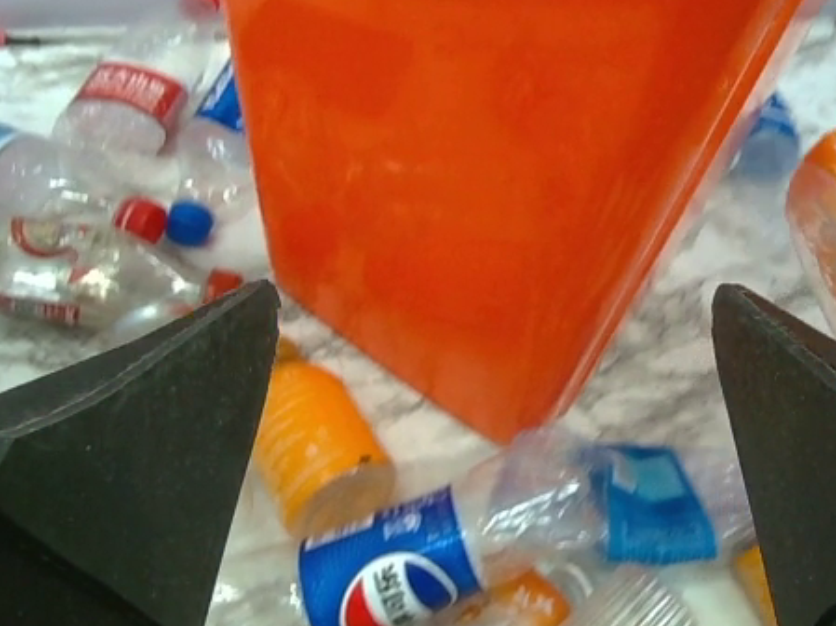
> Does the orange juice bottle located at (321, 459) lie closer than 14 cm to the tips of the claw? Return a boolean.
false
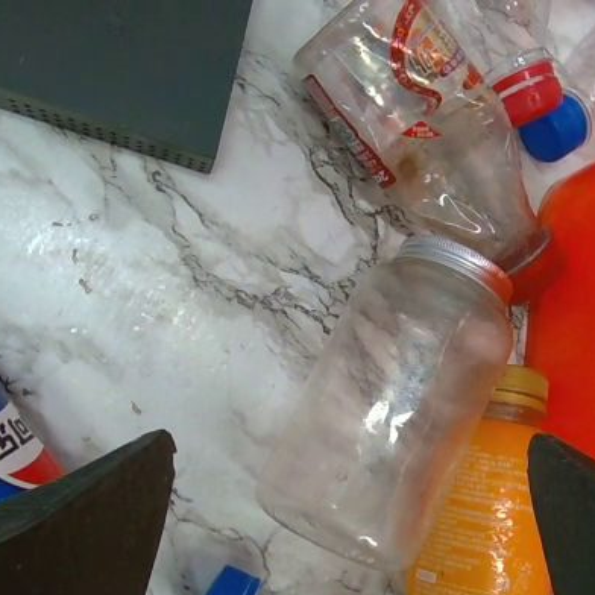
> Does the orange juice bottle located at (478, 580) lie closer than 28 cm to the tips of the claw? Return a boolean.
true
